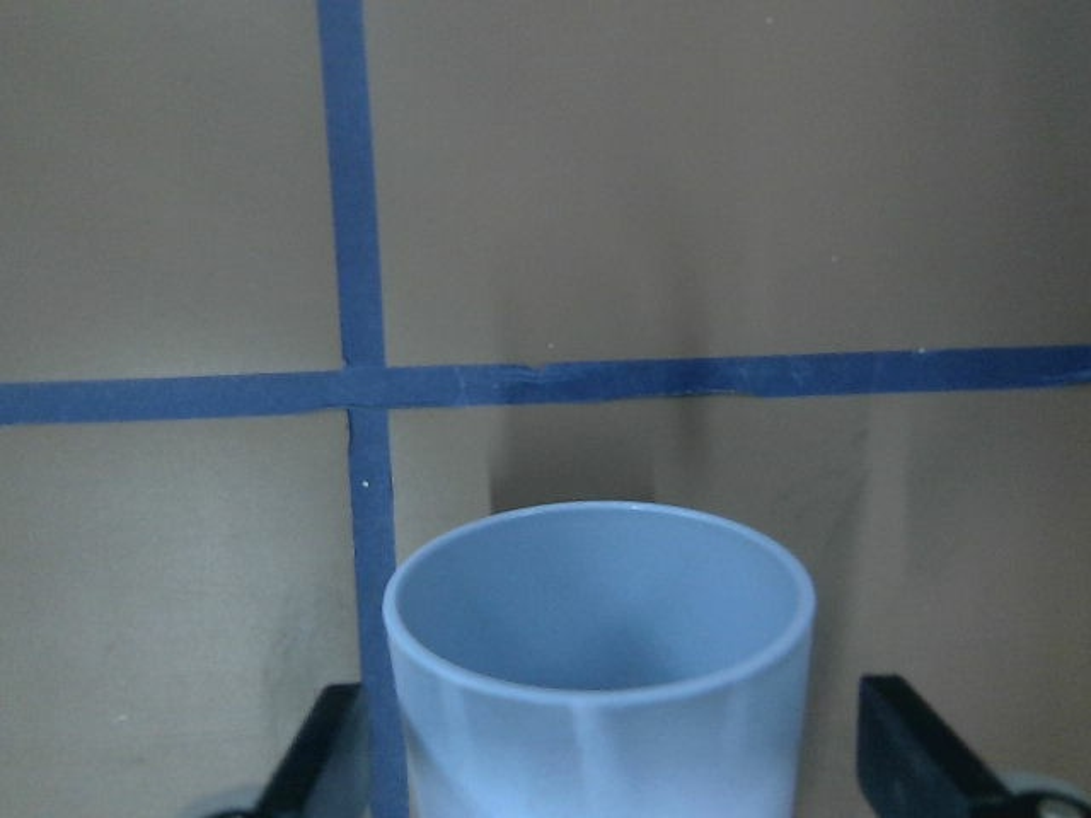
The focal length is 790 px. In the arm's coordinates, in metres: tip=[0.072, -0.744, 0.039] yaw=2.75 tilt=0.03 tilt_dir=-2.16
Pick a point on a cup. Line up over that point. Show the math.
Cup: at (600, 656)
Spot straight below the gripper: (600, 651)
Error right in the image ≈ 0.001 m
Error up in the image ≈ -0.002 m
Image right, in the arm's axes = (cos(yaw), sin(yaw)) = (cos(2.75), sin(2.75)) = (-0.924, 0.382)
Image up, in the arm's axes = (-sin(yaw), cos(yaw)) = (-0.382, -0.924)
Move = error right × image right + error up × image up = 0.001 × (-0.924, 0.382) + (-0.002) × (-0.382, -0.924) = (0.000, 0.002) m
Goal = tip + move = (0.072, -0.744) + (0.000, 0.002) = (0.072, -0.742) m
Distance to move = √(0.000² + 0.002²) = 0.002 m
Lined up already (within 0.02 m)? 0.002 < 0.02, so yes
